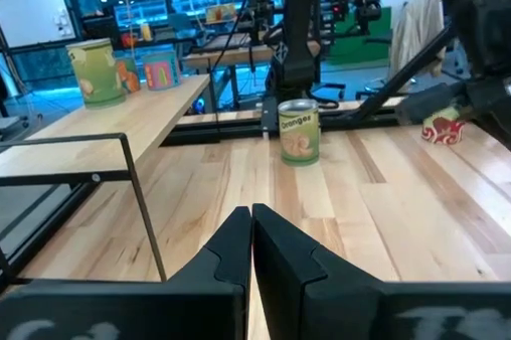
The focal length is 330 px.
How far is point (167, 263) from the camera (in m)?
0.39
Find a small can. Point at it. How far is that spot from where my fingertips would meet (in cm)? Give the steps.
Where the fingertips would meet: at (248, 219), depth ≈ 11.0 cm
Small can: at (297, 110), depth ≈ 53.6 cm
Ahead = object depth - fingertip depth = 53.6 - 11.0 = 42.6 cm
Right of the fingertips ≈ 11.9 cm
Down from the fingertips ≈ -10.4 cm
Straight-line distance = sqrt(ahead^2 + right^2 + down^2) = sqrt(42.6^2 + 11.9^2 + (-10.4)^2) = 45.4 cm
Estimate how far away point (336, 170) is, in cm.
53.3
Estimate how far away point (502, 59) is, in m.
0.24
